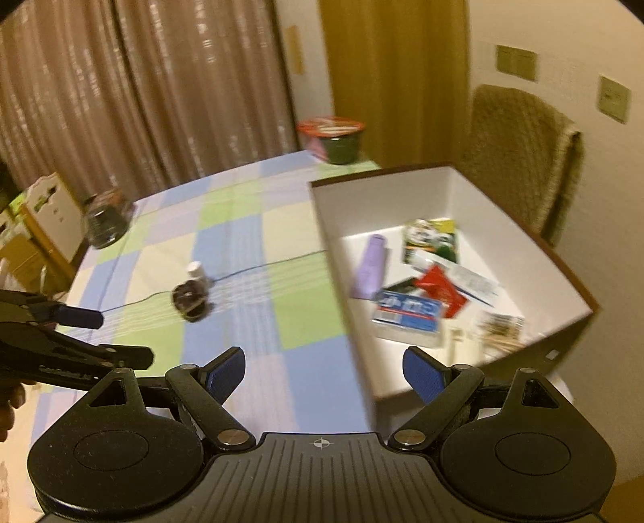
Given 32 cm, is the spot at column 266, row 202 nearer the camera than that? no
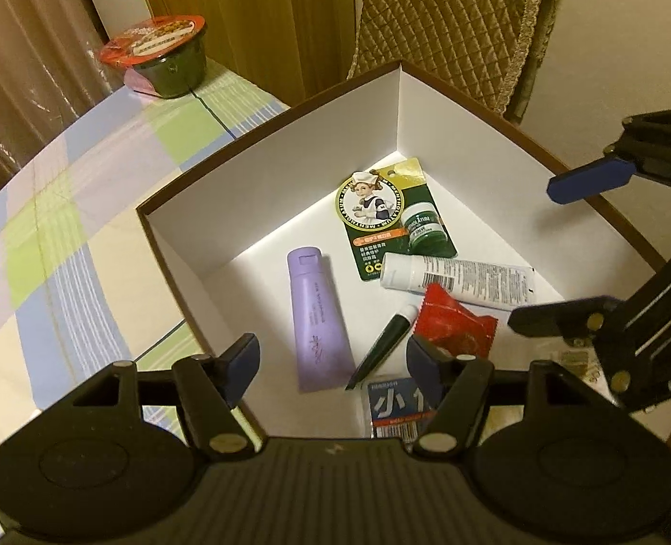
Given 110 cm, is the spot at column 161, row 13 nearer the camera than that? yes
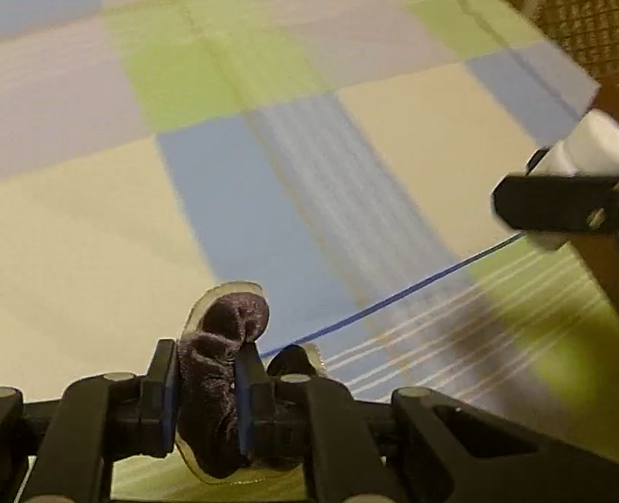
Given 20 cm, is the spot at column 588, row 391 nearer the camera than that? no
